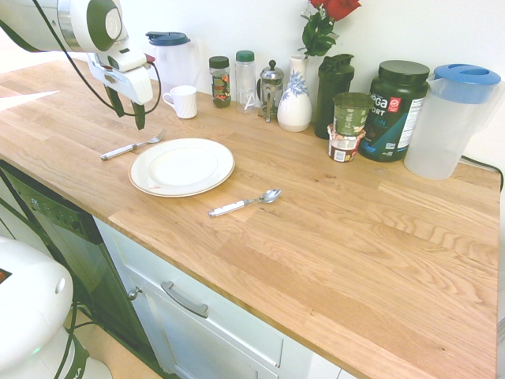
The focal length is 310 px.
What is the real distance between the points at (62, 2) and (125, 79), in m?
0.18
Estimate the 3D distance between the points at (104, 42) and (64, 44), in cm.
6.7
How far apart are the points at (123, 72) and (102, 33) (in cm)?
10.4
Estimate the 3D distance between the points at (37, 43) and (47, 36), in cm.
2.9
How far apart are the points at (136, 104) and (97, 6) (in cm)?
22.8
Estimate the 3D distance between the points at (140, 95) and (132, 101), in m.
0.06
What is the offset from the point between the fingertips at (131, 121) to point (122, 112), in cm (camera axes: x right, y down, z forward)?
-2.8, -2.8, 1.2
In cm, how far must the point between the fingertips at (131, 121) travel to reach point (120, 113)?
4.1
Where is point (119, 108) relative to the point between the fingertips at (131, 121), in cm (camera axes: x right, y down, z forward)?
-3.0, -3.5, -0.1
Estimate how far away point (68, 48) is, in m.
0.55
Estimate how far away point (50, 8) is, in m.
0.51
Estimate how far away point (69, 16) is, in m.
0.51
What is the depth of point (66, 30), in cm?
52.2
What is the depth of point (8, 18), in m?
0.49
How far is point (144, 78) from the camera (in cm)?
66.7
